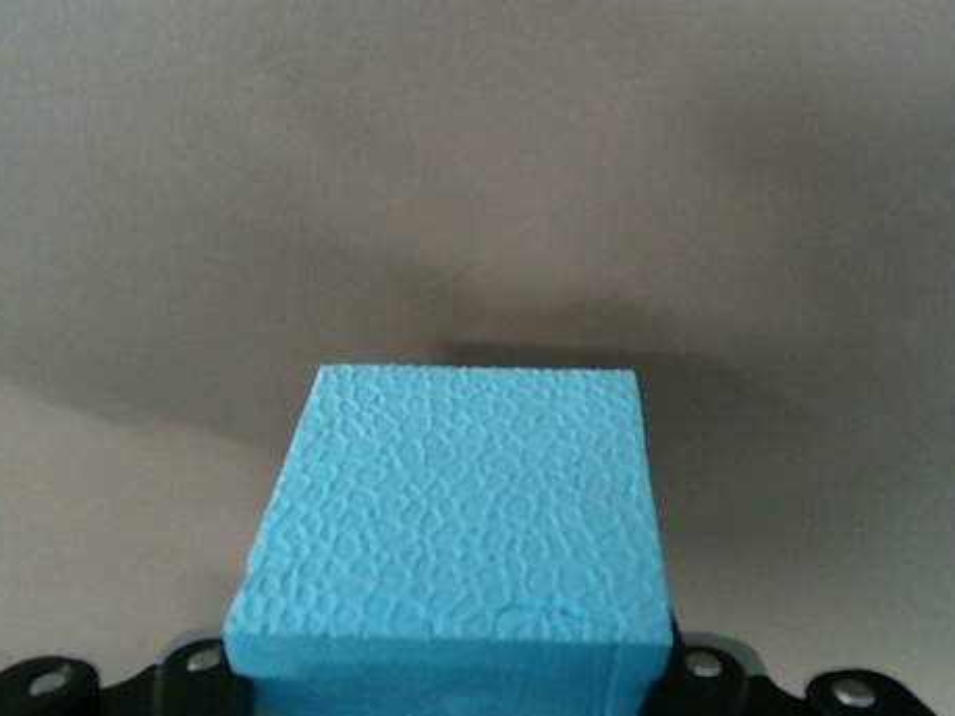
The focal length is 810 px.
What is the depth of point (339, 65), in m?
0.146
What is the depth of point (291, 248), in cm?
16.7
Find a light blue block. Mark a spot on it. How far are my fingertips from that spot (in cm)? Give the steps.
Where the fingertips would meet: at (475, 612), depth ~ 16.4 cm
Light blue block: at (451, 611), depth ~ 10.2 cm
Ahead = object depth - fingertip depth = 10.2 - 16.4 = -6.2 cm
Right of the fingertips ~ 0.1 cm
Down from the fingertips ~ -2.4 cm
Straight-line distance = sqrt(ahead**2 + right**2 + down**2) = sqrt((-6.2)**2 + 0.1**2 + (-2.4)**2) = 6.6 cm
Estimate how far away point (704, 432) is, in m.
0.183
